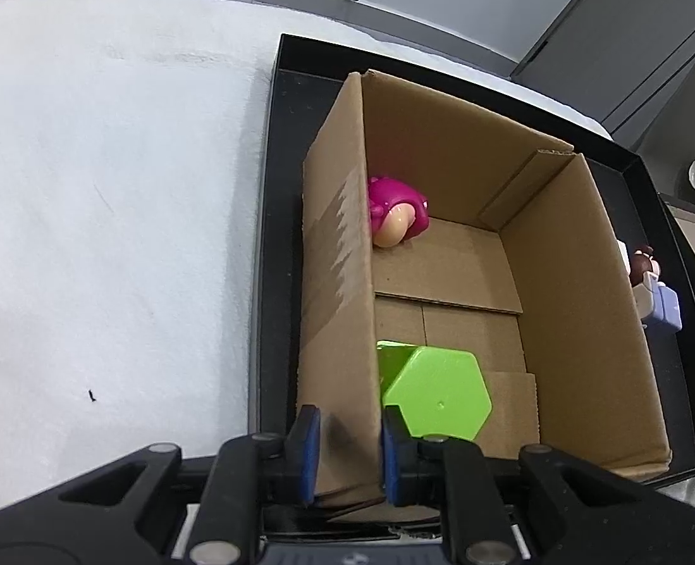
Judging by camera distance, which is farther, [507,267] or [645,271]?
[645,271]

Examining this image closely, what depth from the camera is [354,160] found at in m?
0.20

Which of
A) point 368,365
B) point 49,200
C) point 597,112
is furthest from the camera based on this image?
point 597,112

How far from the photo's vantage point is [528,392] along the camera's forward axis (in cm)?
27.5

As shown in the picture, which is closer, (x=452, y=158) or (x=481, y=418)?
(x=481, y=418)

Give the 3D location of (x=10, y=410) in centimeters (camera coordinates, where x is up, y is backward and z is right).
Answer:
(-5.9, -17.8, -16.2)

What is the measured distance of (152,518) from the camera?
0.07m

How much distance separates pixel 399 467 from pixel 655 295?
13.52 inches

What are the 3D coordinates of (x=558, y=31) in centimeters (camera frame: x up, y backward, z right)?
(83.8, -129.1, 68.8)

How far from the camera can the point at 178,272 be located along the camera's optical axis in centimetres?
24.8

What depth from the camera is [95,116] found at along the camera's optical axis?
273 mm

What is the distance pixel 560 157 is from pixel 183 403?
0.864ft

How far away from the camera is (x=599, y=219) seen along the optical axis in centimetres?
24.8

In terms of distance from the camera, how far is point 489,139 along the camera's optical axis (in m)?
0.26

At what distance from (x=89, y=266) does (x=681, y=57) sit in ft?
4.18

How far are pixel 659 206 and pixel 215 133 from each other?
0.45 m

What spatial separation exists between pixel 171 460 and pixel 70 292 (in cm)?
17.5

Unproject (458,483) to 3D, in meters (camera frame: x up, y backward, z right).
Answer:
(-0.037, -0.080, 0.020)

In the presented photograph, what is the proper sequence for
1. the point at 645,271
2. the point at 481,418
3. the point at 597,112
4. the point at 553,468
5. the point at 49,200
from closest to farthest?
the point at 553,468
the point at 481,418
the point at 49,200
the point at 645,271
the point at 597,112

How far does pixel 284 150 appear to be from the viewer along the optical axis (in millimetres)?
316

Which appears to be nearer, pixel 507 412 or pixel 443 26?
pixel 507 412

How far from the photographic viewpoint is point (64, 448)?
0.596ft

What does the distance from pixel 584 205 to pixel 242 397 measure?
0.741 ft
